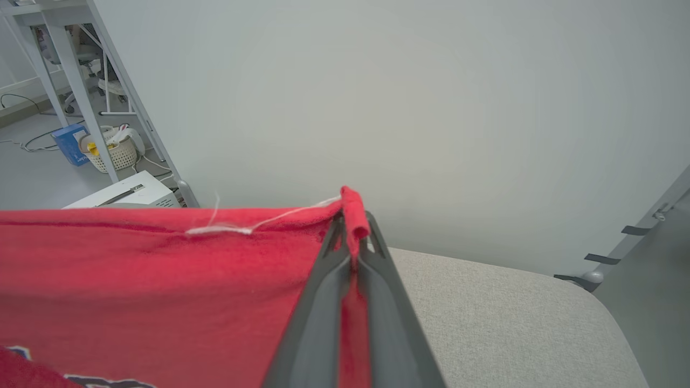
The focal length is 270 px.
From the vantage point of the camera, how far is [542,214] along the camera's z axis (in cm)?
49.0

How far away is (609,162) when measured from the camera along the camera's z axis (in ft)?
1.30

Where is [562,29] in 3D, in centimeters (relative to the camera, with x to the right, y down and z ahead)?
(26.7, -19.8, 31.0)

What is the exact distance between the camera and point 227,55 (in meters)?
0.47

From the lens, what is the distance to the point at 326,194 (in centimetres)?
60.4

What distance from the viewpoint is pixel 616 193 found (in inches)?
16.87

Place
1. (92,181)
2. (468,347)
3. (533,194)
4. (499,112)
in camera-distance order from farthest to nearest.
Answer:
1. (92,181)
2. (533,194)
3. (499,112)
4. (468,347)

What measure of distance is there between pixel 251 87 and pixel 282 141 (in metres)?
0.12

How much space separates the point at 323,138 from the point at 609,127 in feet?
1.46

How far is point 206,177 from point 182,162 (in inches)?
2.87

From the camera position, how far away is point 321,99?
0.46 metres

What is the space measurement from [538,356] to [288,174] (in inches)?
20.70

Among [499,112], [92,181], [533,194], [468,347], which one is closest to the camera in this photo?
[468,347]

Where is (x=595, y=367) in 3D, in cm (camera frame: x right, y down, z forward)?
(31.6, 22.3, 31.3)

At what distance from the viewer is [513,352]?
32.4 cm

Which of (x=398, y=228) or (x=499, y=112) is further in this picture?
(x=398, y=228)

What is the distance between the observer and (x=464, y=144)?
1.428 feet

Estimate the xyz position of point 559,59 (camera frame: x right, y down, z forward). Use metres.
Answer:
(0.276, -0.170, 0.329)

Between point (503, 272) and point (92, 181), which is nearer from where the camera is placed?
point (503, 272)

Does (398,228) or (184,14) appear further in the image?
(398,228)

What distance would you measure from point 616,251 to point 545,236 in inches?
5.87

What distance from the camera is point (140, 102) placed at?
594 millimetres

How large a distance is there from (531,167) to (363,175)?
292 millimetres
